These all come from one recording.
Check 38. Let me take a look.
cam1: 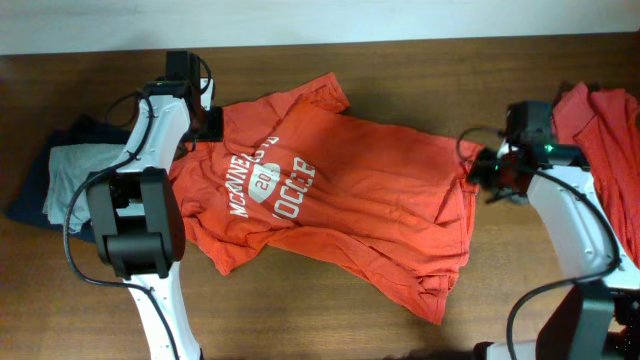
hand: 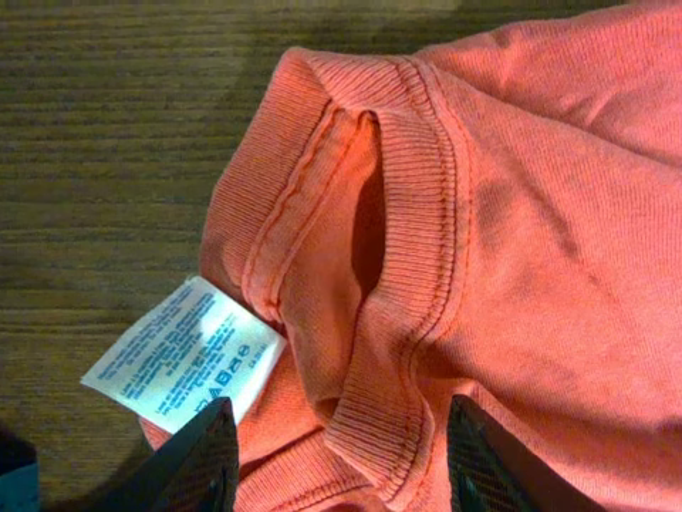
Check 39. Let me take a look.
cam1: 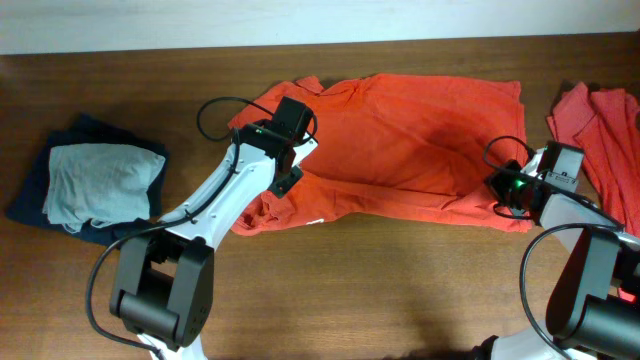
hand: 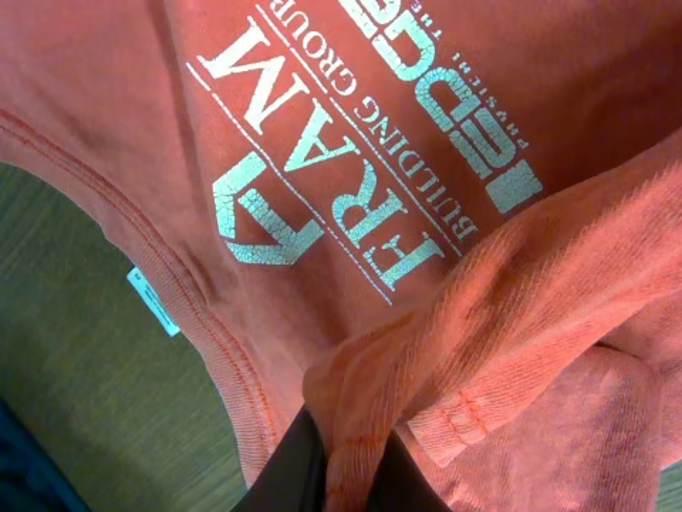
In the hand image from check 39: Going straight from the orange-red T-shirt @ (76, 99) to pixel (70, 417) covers 0.167 meters.
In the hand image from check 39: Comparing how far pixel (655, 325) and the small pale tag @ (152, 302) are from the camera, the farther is the small pale tag @ (152, 302).
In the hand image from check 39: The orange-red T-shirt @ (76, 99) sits 0.181 meters from the camera.
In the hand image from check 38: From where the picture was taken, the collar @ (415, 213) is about 0.114 meters away.
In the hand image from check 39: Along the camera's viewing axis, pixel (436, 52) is 0.134 meters out.
